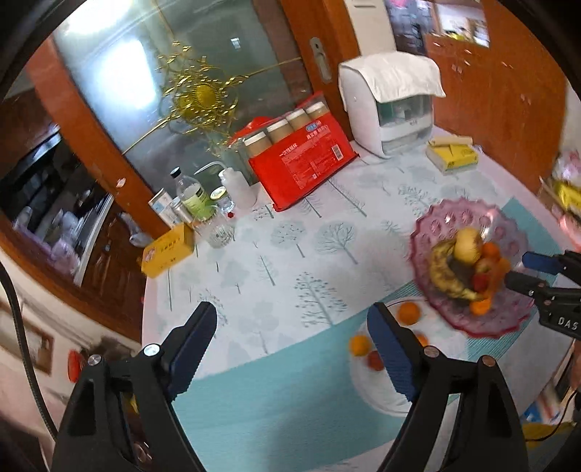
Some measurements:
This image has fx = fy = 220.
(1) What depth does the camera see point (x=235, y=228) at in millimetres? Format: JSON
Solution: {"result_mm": 609}
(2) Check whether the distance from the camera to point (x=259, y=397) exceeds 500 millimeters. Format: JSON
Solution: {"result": false}
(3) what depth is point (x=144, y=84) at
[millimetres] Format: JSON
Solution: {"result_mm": 398}
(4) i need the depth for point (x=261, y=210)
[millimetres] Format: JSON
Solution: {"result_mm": 616}
